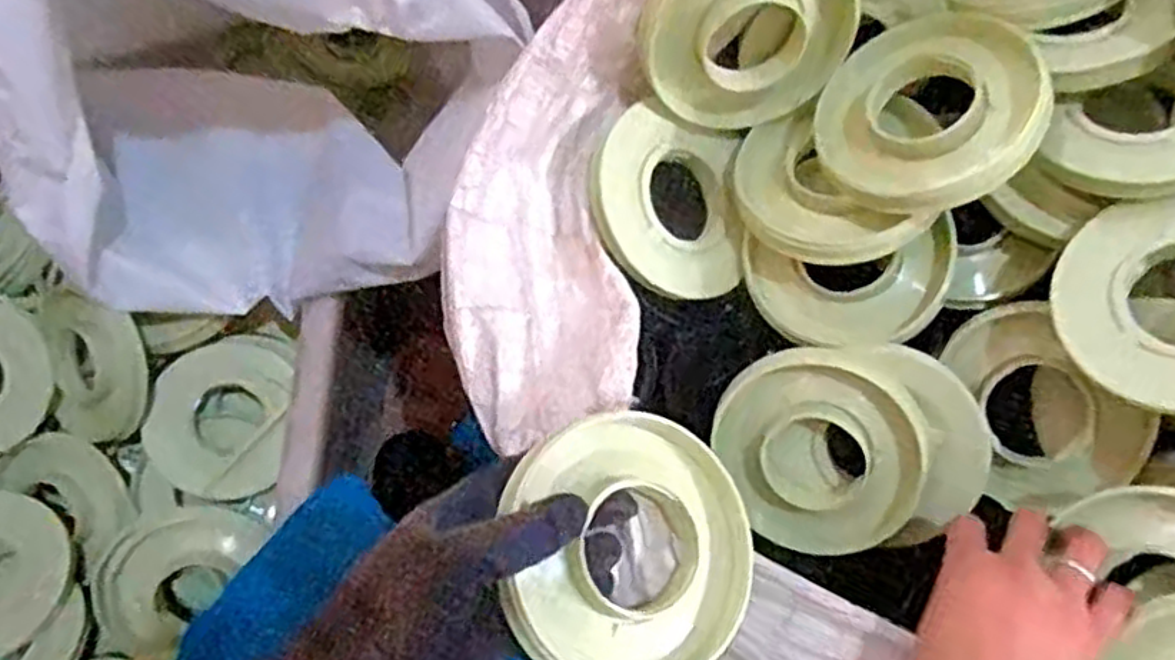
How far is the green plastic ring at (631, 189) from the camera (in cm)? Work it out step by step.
Edge pixels: (665, 111), (665, 296)
Physical size ~ 11.9 cm
Size in pixels = 296 - 111 = 185 px
Focal length ~ 880 px
Distance from the camera = focal length * physical size / size in pixels = 880 * 11.9 / 185 = 56.6 cm
